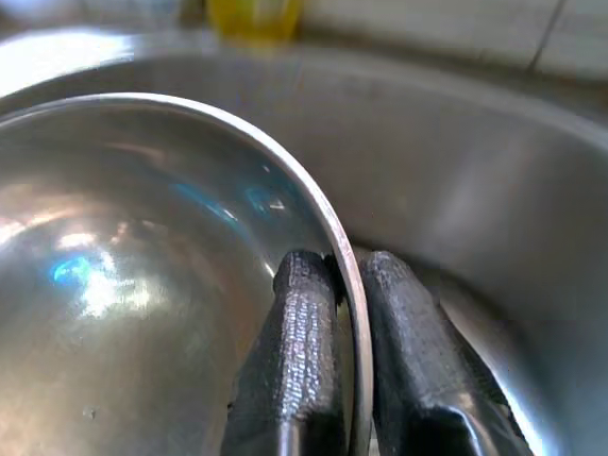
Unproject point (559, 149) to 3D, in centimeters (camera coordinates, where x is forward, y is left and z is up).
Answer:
(27.7, -16.6, 5.1)

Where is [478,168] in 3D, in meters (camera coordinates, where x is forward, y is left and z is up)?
(0.315, -0.129, 0.044)

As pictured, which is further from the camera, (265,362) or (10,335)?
(10,335)

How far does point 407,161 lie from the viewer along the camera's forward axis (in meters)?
0.34

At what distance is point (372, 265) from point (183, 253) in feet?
0.25

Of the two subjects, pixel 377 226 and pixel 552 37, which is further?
pixel 377 226

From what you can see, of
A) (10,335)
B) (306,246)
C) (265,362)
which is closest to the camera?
(265,362)

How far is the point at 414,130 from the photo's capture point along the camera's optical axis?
325 millimetres

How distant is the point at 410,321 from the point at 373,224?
1.087 feet

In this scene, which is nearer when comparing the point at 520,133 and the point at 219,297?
the point at 219,297

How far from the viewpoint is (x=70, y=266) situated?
144 millimetres

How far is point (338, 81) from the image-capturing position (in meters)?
0.33

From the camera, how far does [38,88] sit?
0.914ft

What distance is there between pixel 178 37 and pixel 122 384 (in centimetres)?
28.1

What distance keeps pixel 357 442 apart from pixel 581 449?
297mm

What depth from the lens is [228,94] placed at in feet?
1.12

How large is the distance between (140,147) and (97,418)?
8.1cm

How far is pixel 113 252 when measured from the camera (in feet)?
0.47

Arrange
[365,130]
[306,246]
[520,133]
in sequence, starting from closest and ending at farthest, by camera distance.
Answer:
[306,246], [520,133], [365,130]

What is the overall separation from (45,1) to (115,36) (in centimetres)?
7.5

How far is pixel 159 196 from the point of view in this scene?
0.461 ft

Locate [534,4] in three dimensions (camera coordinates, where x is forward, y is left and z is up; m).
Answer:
(0.299, -0.161, 0.156)

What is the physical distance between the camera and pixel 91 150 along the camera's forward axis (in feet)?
0.46
